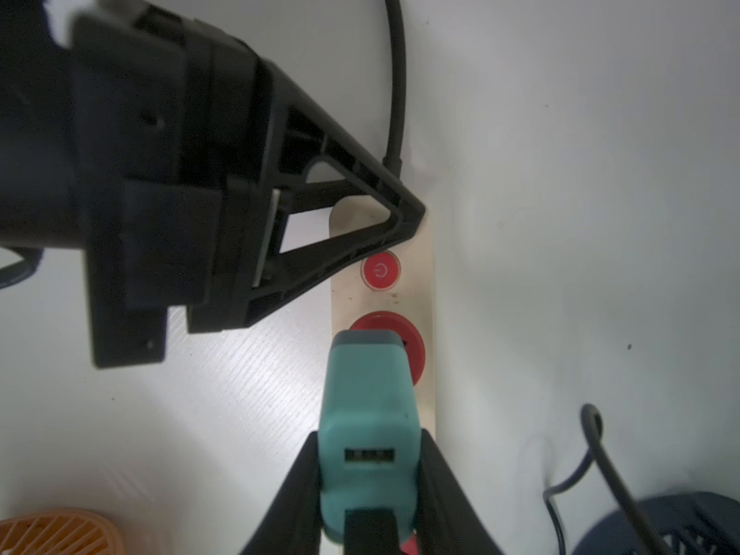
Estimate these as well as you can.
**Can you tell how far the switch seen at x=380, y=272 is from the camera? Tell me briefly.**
Close to 14.4 cm.

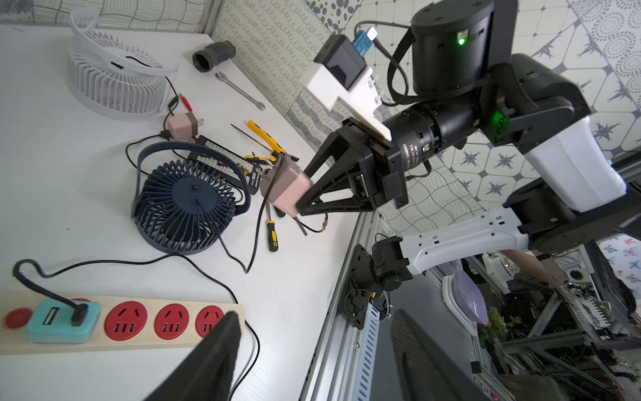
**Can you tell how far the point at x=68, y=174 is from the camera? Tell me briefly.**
Close to 30.7 cm.

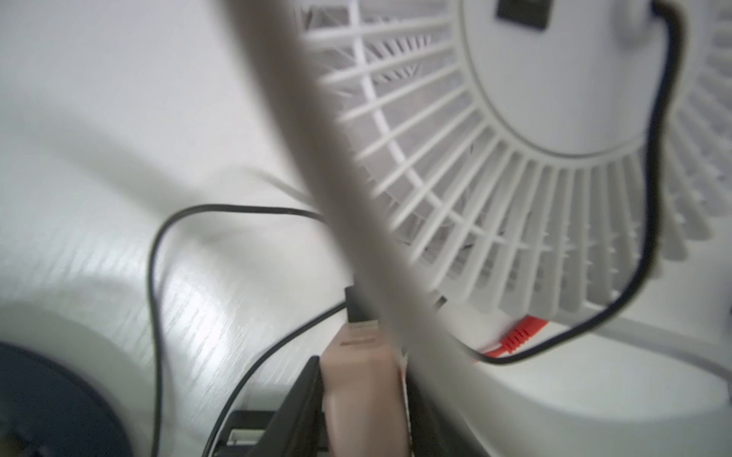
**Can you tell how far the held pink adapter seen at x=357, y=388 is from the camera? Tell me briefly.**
Close to 7.0 cm.

